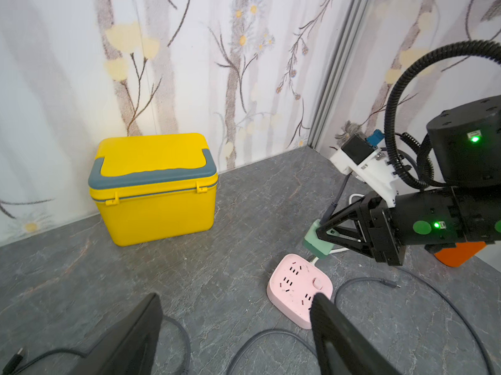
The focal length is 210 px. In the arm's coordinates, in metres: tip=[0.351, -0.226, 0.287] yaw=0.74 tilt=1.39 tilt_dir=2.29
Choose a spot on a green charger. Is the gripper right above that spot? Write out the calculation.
Green charger: at (318, 243)
Spot straight below the gripper: below the picture
Gap right in the picture ~ 0.151 m
Gap up in the picture ~ 0.160 m
Picture right, in the arm's axes = (cos(yaw), sin(yaw)) = (cos(0.74), sin(0.74)) = (0.738, 0.674)
Picture up, in the arm's axes = (-sin(yaw), cos(yaw)) = (-0.674, 0.738)
Move = gap right * picture right + gap up * picture up = 0.151 * (0.738, 0.674) + 0.160 * (-0.674, 0.738) = (0.004, 0.220) m
Goal = tip + move = (0.351, -0.226) + (0.004, 0.220) = (0.355, -0.006) m
Length of the move = sqrt(0.004**2 + 0.220**2) = 0.220 m
Lined up (within 0.02 m)? 0.220 >= 0.02, so no
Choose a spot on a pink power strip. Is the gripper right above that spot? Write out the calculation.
Pink power strip: at (295, 286)
Spot straight below the gripper: below the picture
Gap right in the picture ~ 0.137 m
Gap up in the picture ~ 0.144 m
Picture right, in the arm's axes = (cos(yaw), sin(yaw)) = (cos(0.74), sin(0.74)) = (0.738, 0.674)
Picture up, in the arm's axes = (-sin(yaw), cos(yaw)) = (-0.674, 0.738)
Move = gap right * picture right + gap up * picture up = 0.137 * (0.738, 0.674) + 0.144 * (-0.674, 0.738) = (0.004, 0.199) m
Goal = tip + move = (0.351, -0.226) + (0.004, 0.199) = (0.355, -0.027) m
Length of the move = sqrt(0.004**2 + 0.199**2) = 0.199 m
Lined up (within 0.02 m)? 0.199 >= 0.02, so no
